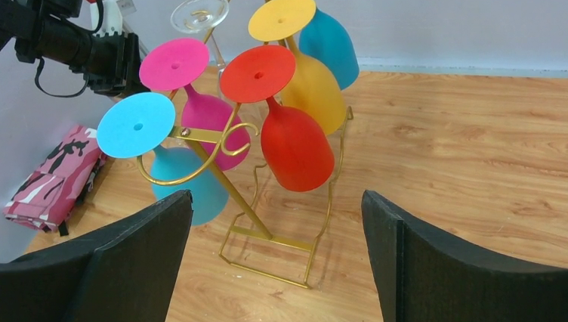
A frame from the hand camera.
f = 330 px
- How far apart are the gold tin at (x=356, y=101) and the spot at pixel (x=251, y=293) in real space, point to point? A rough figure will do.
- I can't spot any gold tin.
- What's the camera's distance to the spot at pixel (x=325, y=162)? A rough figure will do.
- I'd estimate 389 millimeters.
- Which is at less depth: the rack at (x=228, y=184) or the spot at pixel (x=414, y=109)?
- Should be the rack at (x=228, y=184).
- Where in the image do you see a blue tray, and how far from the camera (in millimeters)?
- I'd need a view that shows the blue tray, and this one doesn't.
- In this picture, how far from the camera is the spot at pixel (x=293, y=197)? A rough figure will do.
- That's 604 millimeters.
